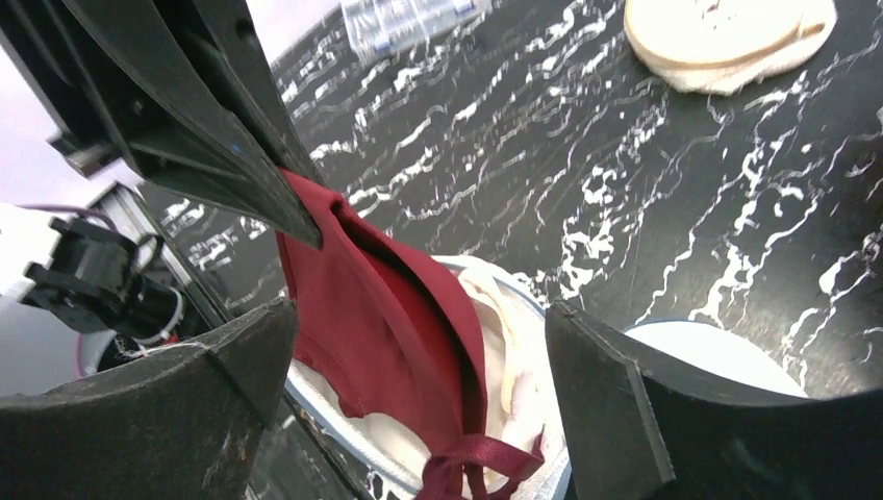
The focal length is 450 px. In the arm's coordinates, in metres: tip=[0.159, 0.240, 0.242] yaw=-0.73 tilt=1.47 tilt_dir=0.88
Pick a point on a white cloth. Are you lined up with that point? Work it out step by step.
White cloth: pixel (375, 438)
Where the gripper would land if it went straight down: (453, 348)
Gap right in the picture ≈ -0.064 m
Gap up in the picture ≈ -0.017 m
Picture right, in the arm's axes = (cos(yaw), sin(yaw)) = (cos(-0.73), sin(-0.73)) = (0.745, -0.667)
Picture up, in the arm's axes = (-sin(yaw), cos(yaw)) = (0.667, 0.745)
Move = gap right · picture right + gap up · picture up = -0.064 · (0.745, -0.667) + (-0.017) · (0.667, 0.745) = (-0.059, 0.030) m
New position = tip + move = (0.159, 0.240) + (-0.059, 0.030) = (0.100, 0.270) m
Distance to move = √((-0.059)² + 0.030²) = 0.066 m
Lined up (within 0.02 m)? 0.066 ≥ 0.02, so no
